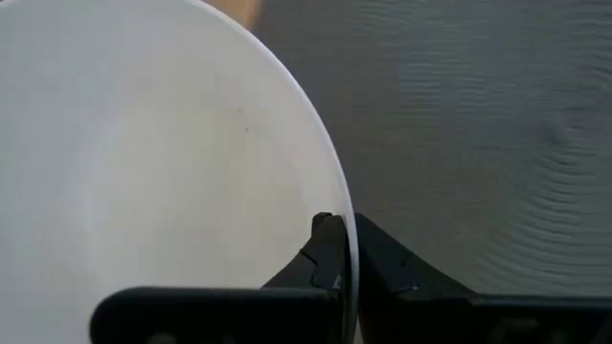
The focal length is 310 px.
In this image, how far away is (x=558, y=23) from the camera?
16.2 cm

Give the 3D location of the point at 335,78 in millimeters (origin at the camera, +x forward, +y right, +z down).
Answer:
(179, 15, -56)

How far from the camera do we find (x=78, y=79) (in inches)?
4.71

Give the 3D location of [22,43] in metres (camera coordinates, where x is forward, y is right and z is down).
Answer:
(0.109, -0.101, -0.047)

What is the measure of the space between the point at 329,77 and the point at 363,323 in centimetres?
14.1

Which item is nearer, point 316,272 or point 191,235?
point 316,272

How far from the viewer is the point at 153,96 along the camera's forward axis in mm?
125

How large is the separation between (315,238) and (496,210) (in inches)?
5.24

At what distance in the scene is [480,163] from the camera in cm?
16.9

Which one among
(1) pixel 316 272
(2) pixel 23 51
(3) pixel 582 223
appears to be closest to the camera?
(1) pixel 316 272

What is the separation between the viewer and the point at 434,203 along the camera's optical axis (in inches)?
6.78

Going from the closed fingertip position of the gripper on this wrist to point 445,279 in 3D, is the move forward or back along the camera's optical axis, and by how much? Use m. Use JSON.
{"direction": "back", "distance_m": 0.048}

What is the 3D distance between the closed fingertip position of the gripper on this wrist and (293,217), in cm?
2.2

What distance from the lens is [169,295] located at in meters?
0.035

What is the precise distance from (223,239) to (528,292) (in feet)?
0.535

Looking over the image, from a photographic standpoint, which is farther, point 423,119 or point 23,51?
point 423,119

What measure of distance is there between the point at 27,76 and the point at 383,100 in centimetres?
16.0

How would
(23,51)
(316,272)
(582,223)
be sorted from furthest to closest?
(582,223), (23,51), (316,272)

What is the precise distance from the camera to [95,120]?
0.420 ft

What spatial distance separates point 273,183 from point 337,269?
0.213 feet

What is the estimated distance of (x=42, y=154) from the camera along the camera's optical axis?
12.7 centimetres

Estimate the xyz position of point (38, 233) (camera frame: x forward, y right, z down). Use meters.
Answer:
(0.129, -0.114, 0.025)

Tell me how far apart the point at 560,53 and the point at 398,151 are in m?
0.098

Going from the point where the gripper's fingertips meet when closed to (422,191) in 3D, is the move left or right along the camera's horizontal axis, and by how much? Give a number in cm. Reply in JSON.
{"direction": "right", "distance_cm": 5.3}

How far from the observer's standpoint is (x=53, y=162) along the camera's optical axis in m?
0.129

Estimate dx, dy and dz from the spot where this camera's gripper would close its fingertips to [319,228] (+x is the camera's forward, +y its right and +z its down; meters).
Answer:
(-0.021, -0.007, -0.004)

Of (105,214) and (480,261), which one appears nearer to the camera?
(105,214)
